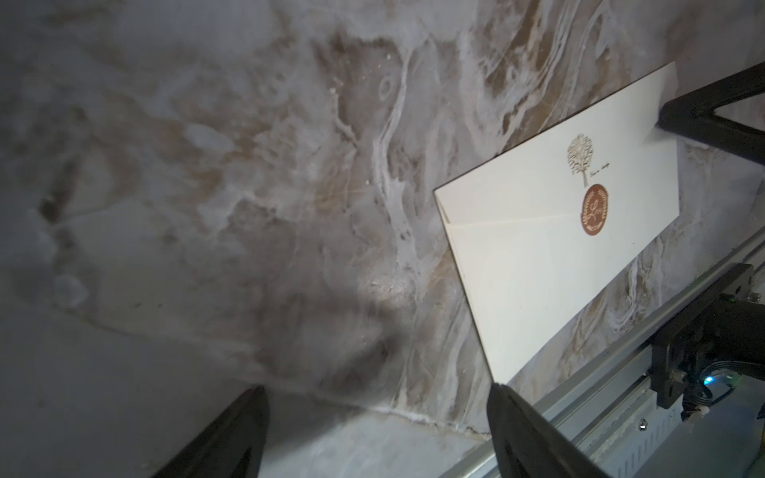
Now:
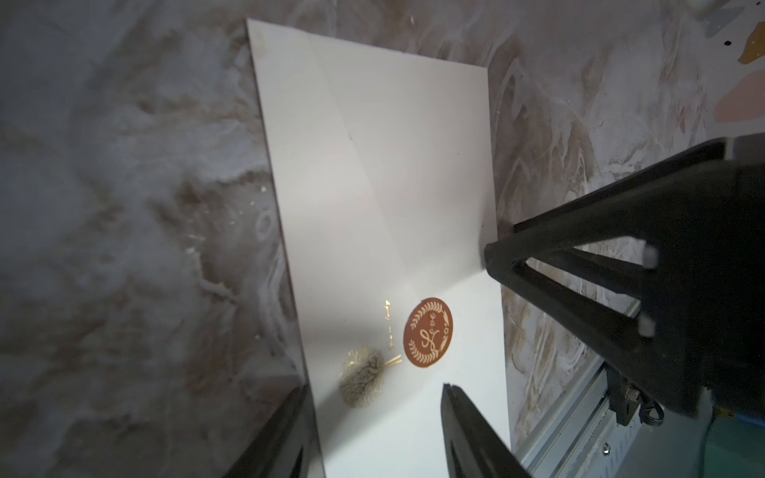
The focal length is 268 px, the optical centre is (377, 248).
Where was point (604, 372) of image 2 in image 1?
[649, 347]
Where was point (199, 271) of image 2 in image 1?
[335, 110]
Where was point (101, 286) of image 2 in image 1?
[273, 97]
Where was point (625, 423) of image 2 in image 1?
[666, 406]
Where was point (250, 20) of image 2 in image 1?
out of view
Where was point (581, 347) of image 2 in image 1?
[630, 311]
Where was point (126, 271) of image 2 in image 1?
[290, 92]
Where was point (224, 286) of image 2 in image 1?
[351, 129]
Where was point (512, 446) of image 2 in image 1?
[552, 380]
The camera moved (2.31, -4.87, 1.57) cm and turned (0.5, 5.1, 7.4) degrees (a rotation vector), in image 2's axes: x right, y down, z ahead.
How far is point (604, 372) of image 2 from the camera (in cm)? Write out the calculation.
In image 1: (649, 347)
Lens distortion: small, but non-square pixels can throw off triangulation
Depth by eye ≈ 23.5 cm
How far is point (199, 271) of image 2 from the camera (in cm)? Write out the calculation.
In image 1: (335, 110)
Lens distortion: small, but non-square pixels can throw off triangulation
Depth by eye ≈ 7.8 cm
